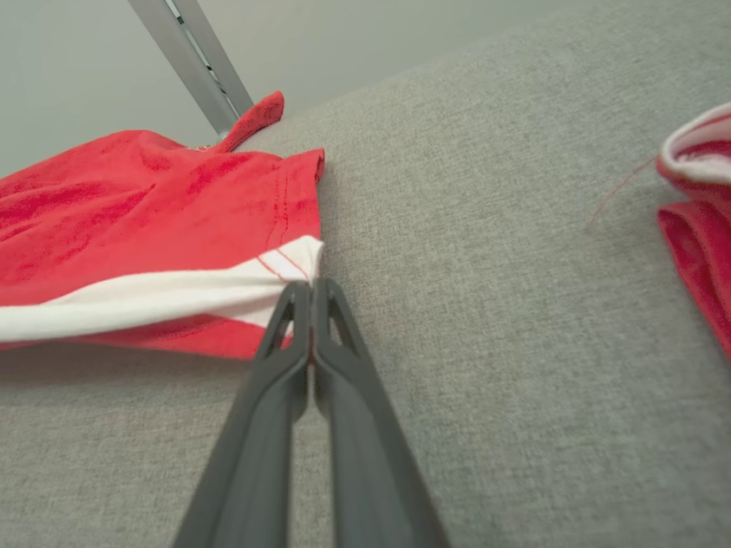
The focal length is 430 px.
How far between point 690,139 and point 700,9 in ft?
0.503

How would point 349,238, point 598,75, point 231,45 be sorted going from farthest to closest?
point 231,45
point 598,75
point 349,238

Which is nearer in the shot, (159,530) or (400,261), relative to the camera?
(159,530)

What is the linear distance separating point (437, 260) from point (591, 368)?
0.187 feet

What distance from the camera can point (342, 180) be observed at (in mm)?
207

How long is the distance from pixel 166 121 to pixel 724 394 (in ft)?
2.157

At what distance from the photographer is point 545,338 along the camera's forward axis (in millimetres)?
129

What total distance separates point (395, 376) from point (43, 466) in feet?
0.460

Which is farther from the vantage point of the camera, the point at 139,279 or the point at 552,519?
the point at 139,279

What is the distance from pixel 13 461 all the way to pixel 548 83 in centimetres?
28.7

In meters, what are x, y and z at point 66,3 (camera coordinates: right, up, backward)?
(-0.366, 0.337, -0.455)

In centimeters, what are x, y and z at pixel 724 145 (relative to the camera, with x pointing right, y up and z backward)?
(9.2, 3.3, -12.1)

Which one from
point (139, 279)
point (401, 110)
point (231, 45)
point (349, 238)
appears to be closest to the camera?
point (139, 279)

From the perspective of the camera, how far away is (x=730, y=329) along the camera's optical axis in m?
0.113

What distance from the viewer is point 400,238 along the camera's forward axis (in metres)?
0.169

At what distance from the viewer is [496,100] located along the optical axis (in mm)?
213

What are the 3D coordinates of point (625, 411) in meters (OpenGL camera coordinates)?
(0.062, -0.033, -0.113)

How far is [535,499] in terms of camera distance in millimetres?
107

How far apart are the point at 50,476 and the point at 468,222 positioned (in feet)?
0.602

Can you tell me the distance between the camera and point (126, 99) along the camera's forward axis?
554mm

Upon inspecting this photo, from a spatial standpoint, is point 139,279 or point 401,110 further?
point 401,110

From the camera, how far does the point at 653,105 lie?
177mm

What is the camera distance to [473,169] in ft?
0.600
